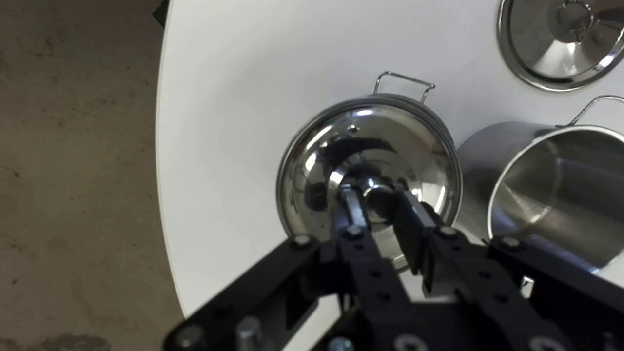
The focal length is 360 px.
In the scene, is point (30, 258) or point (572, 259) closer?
point (572, 259)

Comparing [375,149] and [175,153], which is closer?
[375,149]

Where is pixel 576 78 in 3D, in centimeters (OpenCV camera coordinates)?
(19.1, -7.0, 25.9)

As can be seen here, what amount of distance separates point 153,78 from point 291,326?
1.00 m

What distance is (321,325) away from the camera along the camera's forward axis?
326mm

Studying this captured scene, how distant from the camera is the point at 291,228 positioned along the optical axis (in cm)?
19.2

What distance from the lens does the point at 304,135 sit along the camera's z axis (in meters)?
0.18

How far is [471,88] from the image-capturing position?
261 mm

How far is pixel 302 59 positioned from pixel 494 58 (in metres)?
0.14

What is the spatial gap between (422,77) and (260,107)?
119 millimetres

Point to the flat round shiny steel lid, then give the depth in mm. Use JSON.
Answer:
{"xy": [370, 148], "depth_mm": 179}

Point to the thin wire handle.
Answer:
(409, 79)

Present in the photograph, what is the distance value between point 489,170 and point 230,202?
0.592 ft

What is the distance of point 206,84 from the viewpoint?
25.0 centimetres

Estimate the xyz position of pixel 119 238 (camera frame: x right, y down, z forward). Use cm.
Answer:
(-57.9, 18.9, 107.1)

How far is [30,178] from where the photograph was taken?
3.328 feet

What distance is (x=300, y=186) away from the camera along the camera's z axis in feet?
0.61

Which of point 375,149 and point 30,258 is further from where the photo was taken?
point 30,258

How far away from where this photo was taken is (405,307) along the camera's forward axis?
0.283 feet
